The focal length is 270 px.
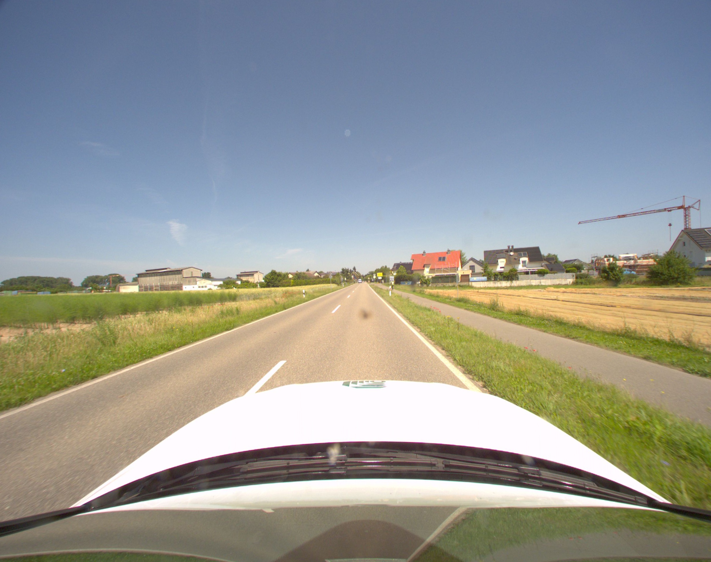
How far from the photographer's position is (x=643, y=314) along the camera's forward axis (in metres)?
15.2

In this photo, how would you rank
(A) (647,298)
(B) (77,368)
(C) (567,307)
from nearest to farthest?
(B) (77,368)
(C) (567,307)
(A) (647,298)

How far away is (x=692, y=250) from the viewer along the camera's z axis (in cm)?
6297

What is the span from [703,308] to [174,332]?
28.8 metres

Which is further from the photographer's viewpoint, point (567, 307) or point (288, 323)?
point (567, 307)

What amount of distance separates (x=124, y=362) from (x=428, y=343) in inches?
257

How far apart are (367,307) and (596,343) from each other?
970 centimetres

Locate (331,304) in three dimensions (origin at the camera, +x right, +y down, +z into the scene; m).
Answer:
(-1.97, 1.66, 17.91)

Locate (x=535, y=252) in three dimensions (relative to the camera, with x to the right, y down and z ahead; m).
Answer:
(48.74, -7.27, 74.10)

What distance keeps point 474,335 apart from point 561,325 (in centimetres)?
518

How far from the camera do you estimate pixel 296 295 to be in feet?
91.3

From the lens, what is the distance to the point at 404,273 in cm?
7550

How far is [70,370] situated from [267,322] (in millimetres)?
5921

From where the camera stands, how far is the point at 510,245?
255 feet

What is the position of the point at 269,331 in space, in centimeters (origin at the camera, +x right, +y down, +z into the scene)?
(-293, 165, 855)

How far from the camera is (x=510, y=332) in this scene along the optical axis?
368 inches

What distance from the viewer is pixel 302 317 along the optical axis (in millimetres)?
11844

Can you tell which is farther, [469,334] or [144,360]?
[469,334]

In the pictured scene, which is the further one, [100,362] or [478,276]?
[478,276]

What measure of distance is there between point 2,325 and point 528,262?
285 feet

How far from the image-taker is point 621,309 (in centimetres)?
1668

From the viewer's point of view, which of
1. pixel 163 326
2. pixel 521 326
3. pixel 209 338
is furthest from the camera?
pixel 521 326

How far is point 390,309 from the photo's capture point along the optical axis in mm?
13854
